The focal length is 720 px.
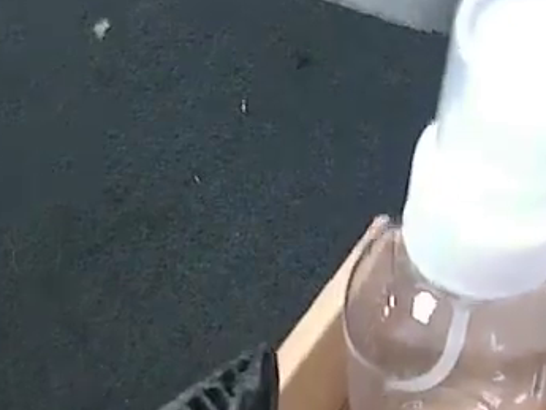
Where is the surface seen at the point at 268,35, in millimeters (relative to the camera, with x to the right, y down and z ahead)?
(-2, -64, 280)

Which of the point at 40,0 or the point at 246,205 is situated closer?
the point at 246,205

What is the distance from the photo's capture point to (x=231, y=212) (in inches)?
9.32

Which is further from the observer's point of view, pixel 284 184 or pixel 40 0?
pixel 40 0

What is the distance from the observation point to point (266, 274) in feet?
0.730

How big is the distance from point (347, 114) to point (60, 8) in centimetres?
12.8

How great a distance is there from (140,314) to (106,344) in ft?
0.042

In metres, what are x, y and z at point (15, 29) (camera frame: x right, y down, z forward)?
(-0.099, -0.068, 0.297)

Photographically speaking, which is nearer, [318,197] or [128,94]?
[318,197]

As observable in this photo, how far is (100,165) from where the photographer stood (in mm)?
254

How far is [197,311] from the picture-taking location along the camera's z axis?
0.219 meters

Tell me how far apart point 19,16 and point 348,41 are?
0.430ft

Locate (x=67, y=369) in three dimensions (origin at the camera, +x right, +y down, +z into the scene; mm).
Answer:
(-59, 48, 215)

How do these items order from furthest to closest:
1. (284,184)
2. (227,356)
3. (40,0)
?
1. (40,0)
2. (284,184)
3. (227,356)

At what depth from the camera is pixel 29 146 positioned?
26.3 centimetres

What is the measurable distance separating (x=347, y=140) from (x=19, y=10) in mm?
148

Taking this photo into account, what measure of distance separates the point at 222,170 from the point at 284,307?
0.184ft

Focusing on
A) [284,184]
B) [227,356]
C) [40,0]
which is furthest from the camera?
[40,0]

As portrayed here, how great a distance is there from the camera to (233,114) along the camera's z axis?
259mm

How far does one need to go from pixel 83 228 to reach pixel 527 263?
0.166 m

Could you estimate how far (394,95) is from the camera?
256 millimetres

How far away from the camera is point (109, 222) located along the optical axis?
0.241 m

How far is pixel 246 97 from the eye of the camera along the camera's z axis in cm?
26.4
